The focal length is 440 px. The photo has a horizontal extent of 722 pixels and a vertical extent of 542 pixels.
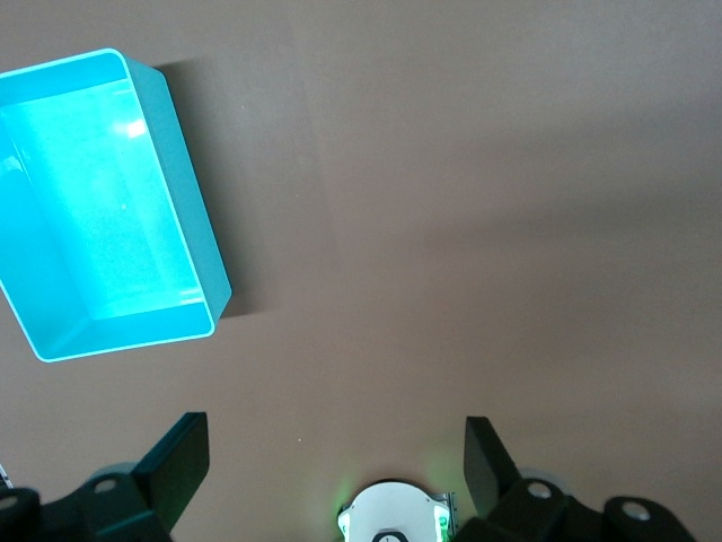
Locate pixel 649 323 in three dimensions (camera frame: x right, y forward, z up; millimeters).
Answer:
(402, 613, -67)

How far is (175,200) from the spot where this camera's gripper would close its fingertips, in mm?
411

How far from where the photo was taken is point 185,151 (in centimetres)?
54.6

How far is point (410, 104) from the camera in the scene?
52.8cm

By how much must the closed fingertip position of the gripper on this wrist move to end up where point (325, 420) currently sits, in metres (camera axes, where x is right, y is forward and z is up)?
(-0.051, 0.523, -0.165)

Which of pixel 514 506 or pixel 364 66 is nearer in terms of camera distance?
pixel 514 506

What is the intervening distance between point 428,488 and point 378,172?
1.712ft

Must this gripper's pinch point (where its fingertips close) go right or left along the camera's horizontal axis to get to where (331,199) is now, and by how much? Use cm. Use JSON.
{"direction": "left", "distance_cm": 3.3}

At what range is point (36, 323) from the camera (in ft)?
1.81

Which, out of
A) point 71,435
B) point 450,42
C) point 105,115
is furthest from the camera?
point 71,435

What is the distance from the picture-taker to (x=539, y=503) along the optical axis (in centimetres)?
10.0

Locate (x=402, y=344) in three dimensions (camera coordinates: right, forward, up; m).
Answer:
(0.055, 0.638, -0.101)

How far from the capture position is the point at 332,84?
52.4cm

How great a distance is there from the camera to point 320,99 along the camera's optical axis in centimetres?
53.0

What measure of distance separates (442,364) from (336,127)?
1.194 feet

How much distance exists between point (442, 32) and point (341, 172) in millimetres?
200

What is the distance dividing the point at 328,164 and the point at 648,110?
0.39 meters

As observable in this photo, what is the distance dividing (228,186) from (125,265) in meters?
0.19

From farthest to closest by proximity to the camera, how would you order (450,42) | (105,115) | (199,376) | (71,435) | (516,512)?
(71,435) → (199,376) → (105,115) → (450,42) → (516,512)

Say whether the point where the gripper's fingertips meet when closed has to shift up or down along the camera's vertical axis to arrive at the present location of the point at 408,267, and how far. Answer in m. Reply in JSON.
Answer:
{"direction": "up", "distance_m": 0.074}

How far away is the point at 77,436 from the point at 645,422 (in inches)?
35.87

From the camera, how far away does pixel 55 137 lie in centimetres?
55.5

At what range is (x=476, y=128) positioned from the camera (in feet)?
1.75

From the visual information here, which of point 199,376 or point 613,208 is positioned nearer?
point 613,208

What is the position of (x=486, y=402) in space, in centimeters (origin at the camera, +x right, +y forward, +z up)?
(18.6, 66.5, -19.3)

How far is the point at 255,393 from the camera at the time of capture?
2.214ft

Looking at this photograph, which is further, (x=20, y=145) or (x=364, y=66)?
(x=20, y=145)
